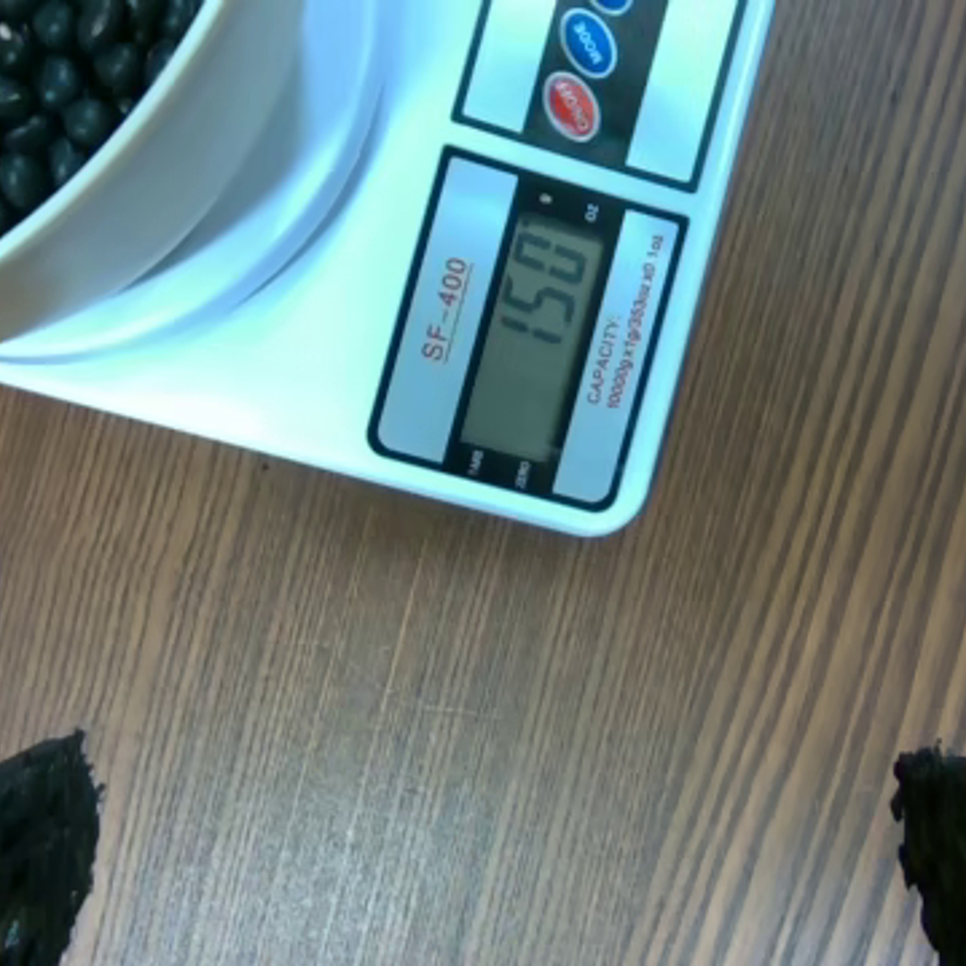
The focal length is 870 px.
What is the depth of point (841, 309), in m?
0.205
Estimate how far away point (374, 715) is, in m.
0.207
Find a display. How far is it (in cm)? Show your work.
Location: (551, 272)
Opposite edges: (505, 451), (564, 225)
Apparent size = √((564 − 505)² + (451 − 225)²) = 234 px
Actual size ≈ 5.0 cm
Depth = focal length × actual size ÷ apparent size = 870 × 5.0 ÷ 234 = 18.6 cm
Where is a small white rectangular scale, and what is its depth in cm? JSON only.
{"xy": [449, 360], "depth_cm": 18.7}
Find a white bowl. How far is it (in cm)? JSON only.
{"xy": [108, 226], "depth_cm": 11.5}
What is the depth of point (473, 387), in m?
0.188
